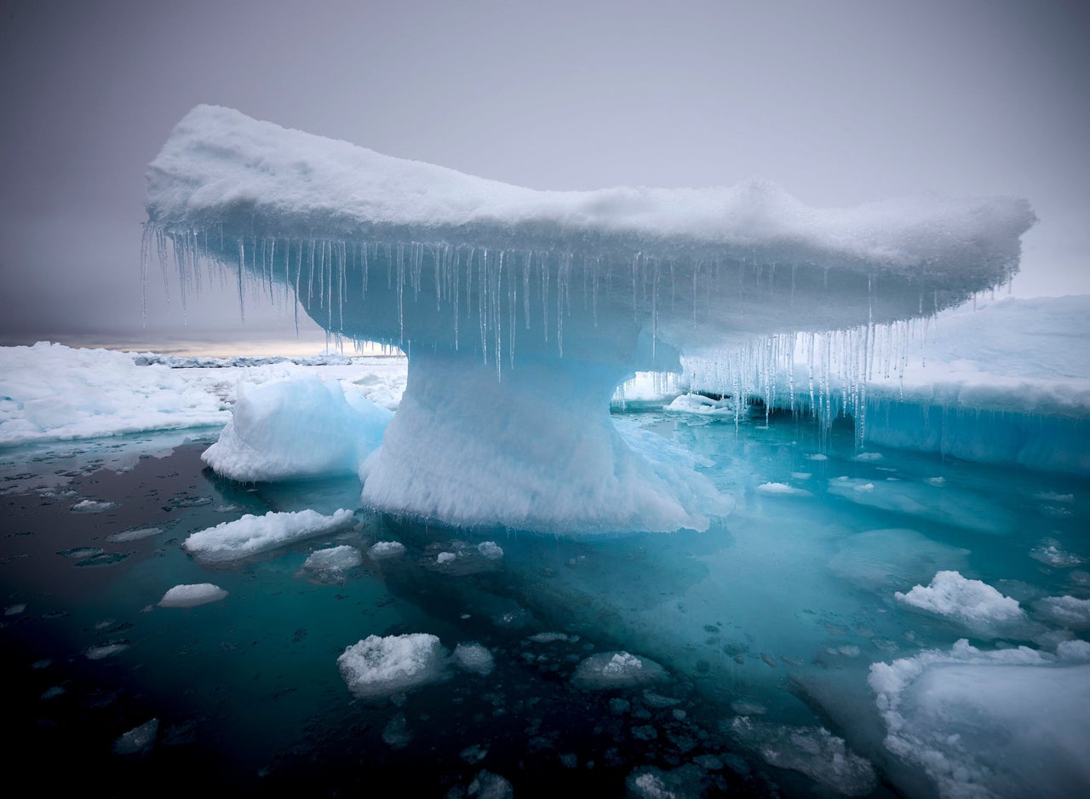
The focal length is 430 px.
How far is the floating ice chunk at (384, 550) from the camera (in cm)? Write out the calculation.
Endpoints: (367, 553), (405, 547)
True size ~ 32.7 cm
Size in the image = sqrt((405 - 367)**2 + (553 - 547)**2) = 38 px
Distance = focal length * true size / size in the image = 430 * 32.7 / 38 = 370.0 cm
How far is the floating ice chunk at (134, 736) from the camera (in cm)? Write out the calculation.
Endpoints: (113, 750), (158, 729)
True size ~ 20.4 cm
Size in the image = sqrt((158 - 113)**2 + (750 - 729)**2) = 50 px
Distance = focal length * true size / size in the image = 430 * 20.4 / 50 = 175.4 cm
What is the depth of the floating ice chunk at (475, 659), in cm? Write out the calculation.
Endpoints: (452, 658), (493, 658)
True size ~ 22.6 cm
Size in the image = 493 - 452 = 41 px
Distance = focal length * true size / size in the image = 430 * 22.6 / 41 = 237.0 cm
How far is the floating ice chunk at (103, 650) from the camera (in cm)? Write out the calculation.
Endpoints: (85, 656), (128, 646)
True size ~ 24.1 cm
Size in the image = sqrt((128 - 85)**2 + (656 - 646)**2) = 44 px
Distance = focal length * true size / size in the image = 430 * 24.1 / 44 = 235.5 cm
